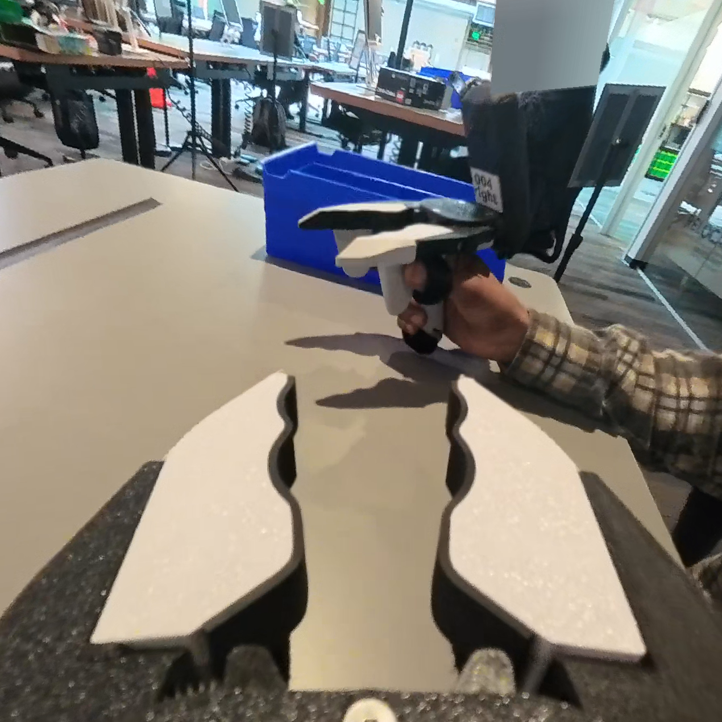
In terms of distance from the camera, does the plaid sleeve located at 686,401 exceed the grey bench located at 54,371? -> Yes
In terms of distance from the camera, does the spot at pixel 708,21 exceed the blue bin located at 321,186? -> Yes
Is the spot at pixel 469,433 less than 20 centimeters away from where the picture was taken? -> Yes
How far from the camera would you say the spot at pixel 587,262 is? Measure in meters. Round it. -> About 3.85 meters
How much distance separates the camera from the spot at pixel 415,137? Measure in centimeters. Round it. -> About 176 centimeters
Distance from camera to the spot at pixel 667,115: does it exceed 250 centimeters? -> Yes
